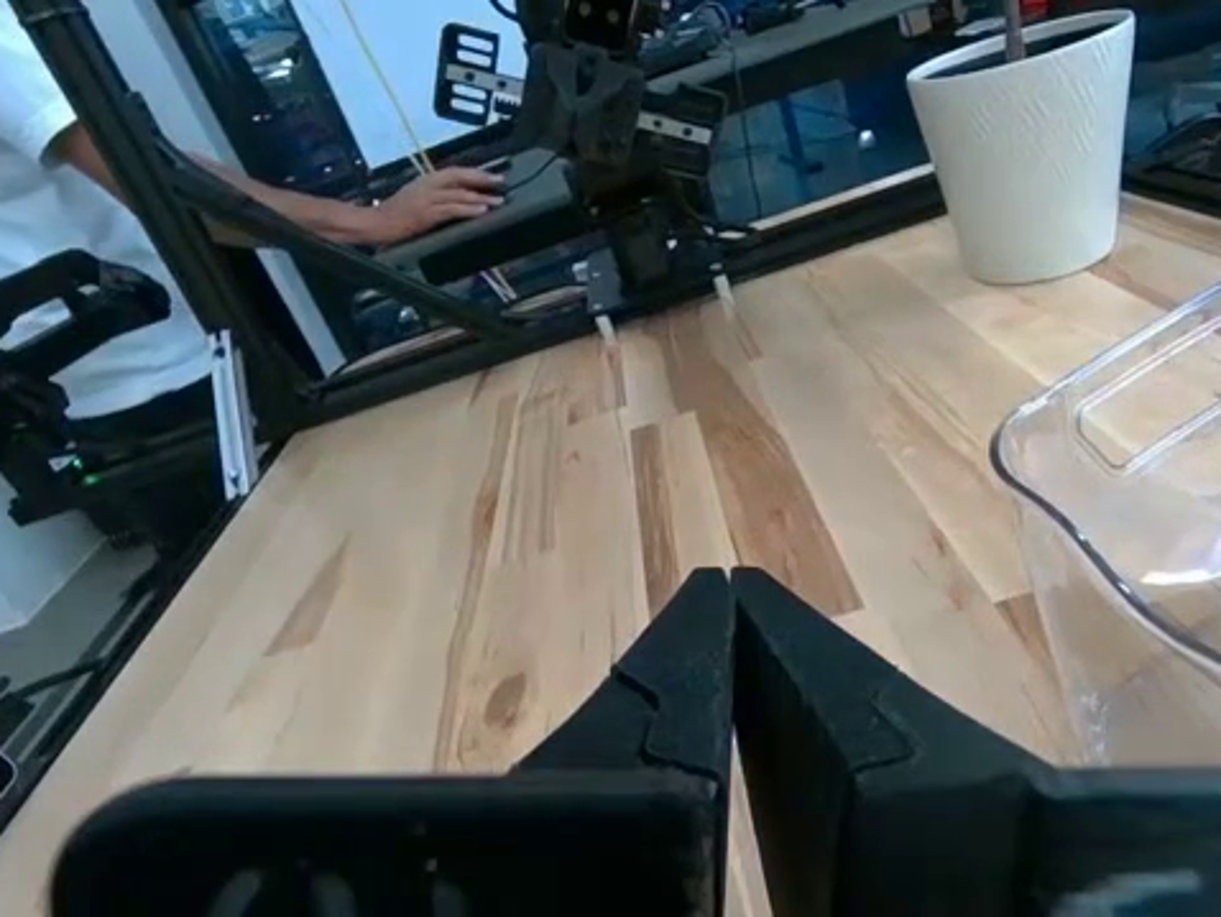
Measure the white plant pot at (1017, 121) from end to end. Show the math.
True span ≈ 13.6 cm
Endpoints: (1023, 60), (1083, 266)
Apparent span = √((1083 − 1023)² + (266 − 60)²) = 215 px
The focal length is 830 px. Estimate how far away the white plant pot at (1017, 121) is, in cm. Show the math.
Distance = focal length × true span ÷ apparent span = 830 × 13.6 ÷ 215 = 52.5 cm
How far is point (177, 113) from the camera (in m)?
3.04
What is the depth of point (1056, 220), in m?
0.52
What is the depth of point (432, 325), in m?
0.86
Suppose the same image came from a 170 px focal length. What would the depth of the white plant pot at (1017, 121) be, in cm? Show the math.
Distance = focal length × true span ÷ apparent span = 170 × 13.6 ÷ 215 = 10.8 cm
